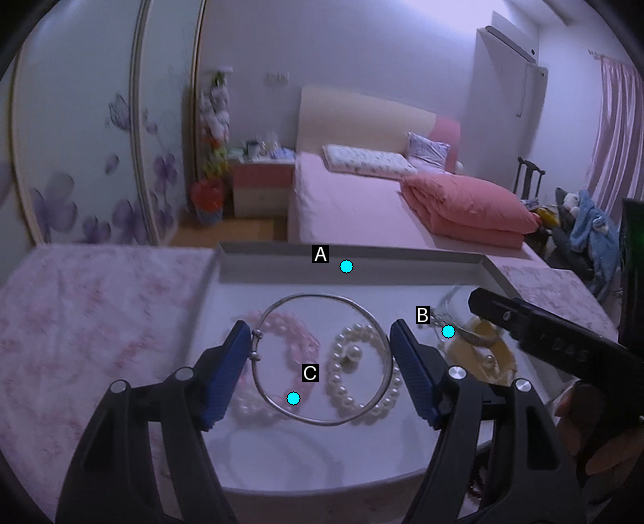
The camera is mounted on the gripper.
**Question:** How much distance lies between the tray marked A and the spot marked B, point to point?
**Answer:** about 123 mm

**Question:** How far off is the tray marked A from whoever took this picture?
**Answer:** about 251 mm

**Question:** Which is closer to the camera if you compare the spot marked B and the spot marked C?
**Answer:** the spot marked C

